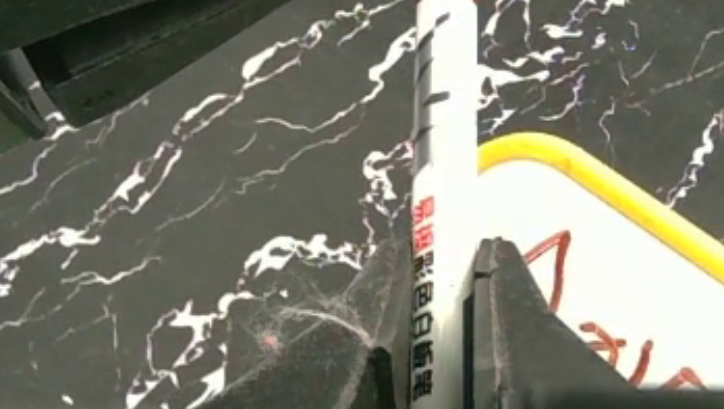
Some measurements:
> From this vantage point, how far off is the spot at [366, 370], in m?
0.09 meters
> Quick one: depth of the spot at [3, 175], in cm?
51 centimeters
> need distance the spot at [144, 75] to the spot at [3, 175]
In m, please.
0.39 meters
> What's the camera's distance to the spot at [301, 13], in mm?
549 millimeters
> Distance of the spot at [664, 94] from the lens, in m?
0.49 meters
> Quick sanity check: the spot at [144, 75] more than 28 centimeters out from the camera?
No
